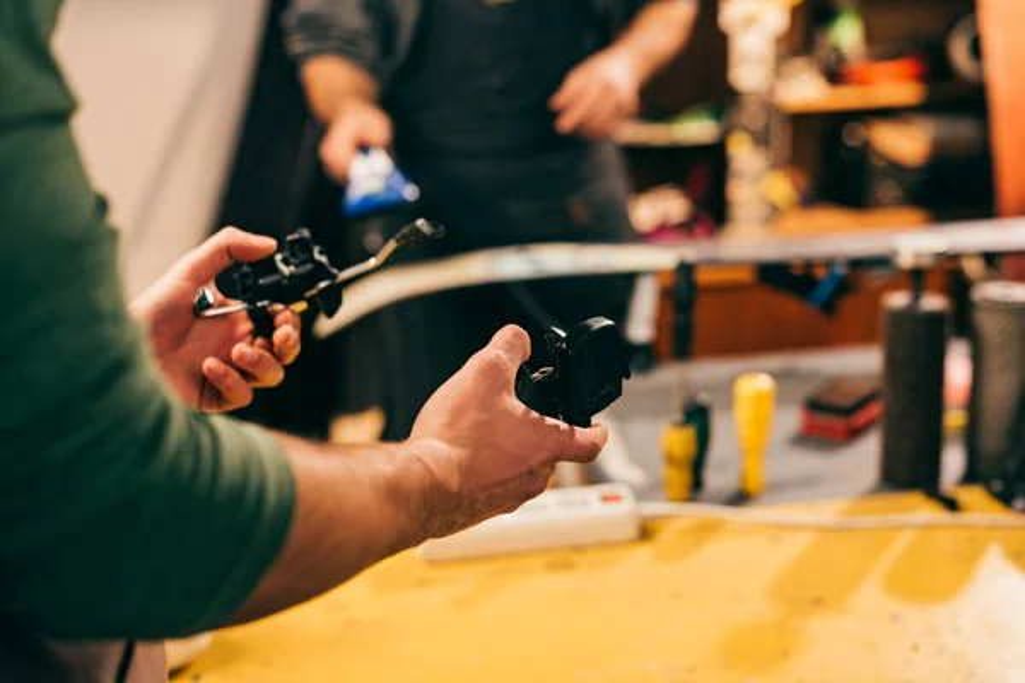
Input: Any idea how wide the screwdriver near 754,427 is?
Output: Around 0.03 meters across.
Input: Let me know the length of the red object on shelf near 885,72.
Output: It measures roughly 0.15 meters.
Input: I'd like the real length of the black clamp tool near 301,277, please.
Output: I'd guess 0.17 meters.
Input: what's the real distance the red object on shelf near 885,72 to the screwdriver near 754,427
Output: My estimate is 1.51 meters.
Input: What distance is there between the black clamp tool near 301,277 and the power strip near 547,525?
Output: I'd say 0.32 meters.
